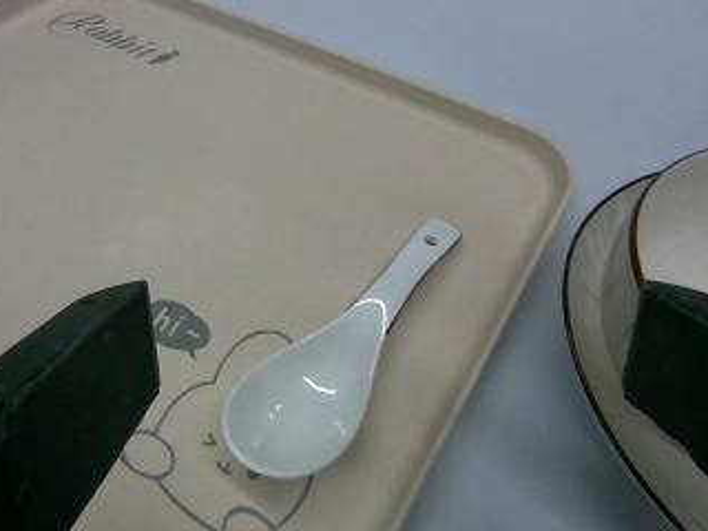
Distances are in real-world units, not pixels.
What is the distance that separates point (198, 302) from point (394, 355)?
0.277 ft

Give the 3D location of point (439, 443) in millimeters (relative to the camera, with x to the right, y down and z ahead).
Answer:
(28, 59, 160)

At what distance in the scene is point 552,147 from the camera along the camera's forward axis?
0.242 meters

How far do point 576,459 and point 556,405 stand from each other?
19mm

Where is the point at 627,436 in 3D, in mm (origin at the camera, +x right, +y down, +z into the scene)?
(81, 51, 144)

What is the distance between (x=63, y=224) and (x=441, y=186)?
181 millimetres

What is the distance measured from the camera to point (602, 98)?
0.280 metres

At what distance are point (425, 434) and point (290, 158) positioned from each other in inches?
5.93

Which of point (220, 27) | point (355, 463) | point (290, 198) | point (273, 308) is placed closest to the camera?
point (355, 463)

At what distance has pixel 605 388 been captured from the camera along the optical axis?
0.153 metres

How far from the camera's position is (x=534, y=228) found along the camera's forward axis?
223 mm

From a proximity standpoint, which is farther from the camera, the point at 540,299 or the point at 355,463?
the point at 540,299

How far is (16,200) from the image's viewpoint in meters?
0.231

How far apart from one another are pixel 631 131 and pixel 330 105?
166mm

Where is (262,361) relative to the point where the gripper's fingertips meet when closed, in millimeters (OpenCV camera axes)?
(-40, 28, 59)

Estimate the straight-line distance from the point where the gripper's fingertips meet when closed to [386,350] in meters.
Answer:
0.080

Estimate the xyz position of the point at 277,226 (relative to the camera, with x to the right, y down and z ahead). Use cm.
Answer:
(-3.5, -1.8, 22.3)

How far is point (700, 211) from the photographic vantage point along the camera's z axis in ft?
0.545

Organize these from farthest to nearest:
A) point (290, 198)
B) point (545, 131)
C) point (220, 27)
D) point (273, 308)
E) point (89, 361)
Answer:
1. point (220, 27)
2. point (545, 131)
3. point (290, 198)
4. point (273, 308)
5. point (89, 361)

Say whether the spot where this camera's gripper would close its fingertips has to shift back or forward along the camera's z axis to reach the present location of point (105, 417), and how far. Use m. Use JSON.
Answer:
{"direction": "back", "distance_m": 0.040}

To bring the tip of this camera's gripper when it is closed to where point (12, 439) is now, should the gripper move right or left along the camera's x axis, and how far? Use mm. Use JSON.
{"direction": "left", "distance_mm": 46}

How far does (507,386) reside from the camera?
0.184 m

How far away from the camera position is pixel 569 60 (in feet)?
0.986

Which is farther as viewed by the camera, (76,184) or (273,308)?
(76,184)

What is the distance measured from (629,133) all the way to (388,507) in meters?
0.231

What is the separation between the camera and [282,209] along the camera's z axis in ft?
0.751
